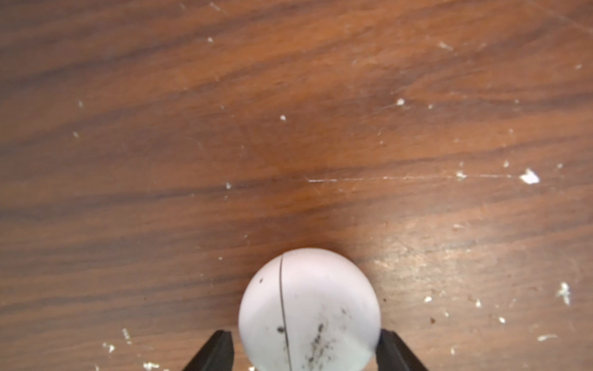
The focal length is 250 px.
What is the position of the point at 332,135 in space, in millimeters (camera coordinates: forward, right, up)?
(88, 13, 16)

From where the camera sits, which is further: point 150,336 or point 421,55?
point 150,336

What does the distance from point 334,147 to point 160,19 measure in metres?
0.07

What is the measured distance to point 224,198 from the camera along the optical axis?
9.3 centimetres

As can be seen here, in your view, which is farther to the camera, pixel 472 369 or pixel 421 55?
pixel 472 369

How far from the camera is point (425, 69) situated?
0.270 ft

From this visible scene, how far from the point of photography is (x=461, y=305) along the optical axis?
10.0 cm

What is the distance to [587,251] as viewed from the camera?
0.09m

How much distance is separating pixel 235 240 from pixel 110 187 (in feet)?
0.16

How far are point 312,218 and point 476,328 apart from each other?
8.3 centimetres

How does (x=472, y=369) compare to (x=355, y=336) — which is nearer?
(x=355, y=336)

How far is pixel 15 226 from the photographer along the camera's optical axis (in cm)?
9.8

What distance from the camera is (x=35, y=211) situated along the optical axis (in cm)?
9.6

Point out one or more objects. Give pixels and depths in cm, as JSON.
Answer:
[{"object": "white round earphone case", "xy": [310, 319], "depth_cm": 7.7}]

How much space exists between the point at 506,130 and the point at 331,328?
3.40 inches

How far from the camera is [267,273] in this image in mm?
82

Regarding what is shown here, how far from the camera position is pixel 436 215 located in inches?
3.64

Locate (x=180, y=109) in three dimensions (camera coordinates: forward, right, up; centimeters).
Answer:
(8.7, -4.0, 2.4)
